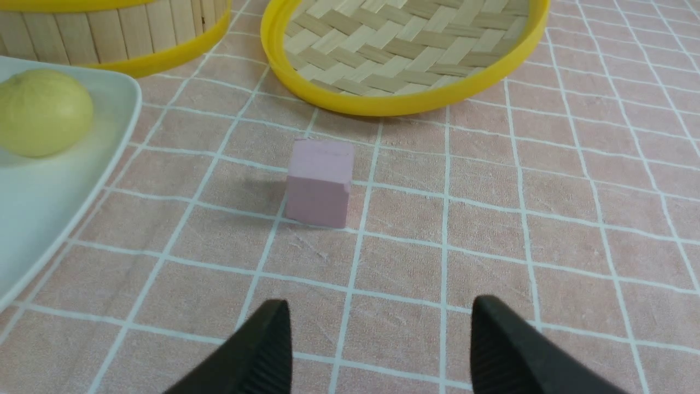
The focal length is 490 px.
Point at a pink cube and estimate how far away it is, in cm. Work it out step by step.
Location: (319, 175)
Edges: (313, 225), (324, 141)
Apparent span = sqrt((324 - 313)**2 + (225 - 141)**2) = 85 px
Real span ~ 4.8 cm
Distance = focal length * real span / apparent span = 490 * 4.8 / 85 = 27.7 cm
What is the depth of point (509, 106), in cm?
39.1
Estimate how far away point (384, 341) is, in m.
0.235
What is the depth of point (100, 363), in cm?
21.4
